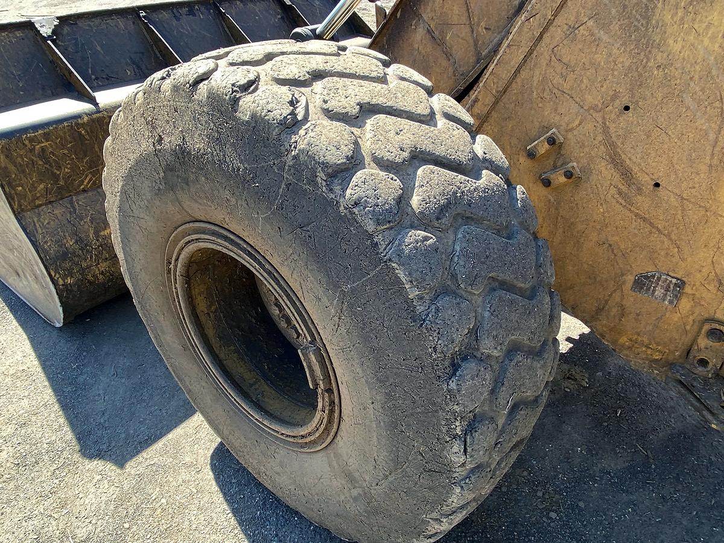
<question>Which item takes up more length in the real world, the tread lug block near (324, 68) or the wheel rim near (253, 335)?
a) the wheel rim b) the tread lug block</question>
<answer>a</answer>
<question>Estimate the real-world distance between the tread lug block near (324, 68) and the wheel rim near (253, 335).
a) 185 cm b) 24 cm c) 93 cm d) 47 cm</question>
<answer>c</answer>
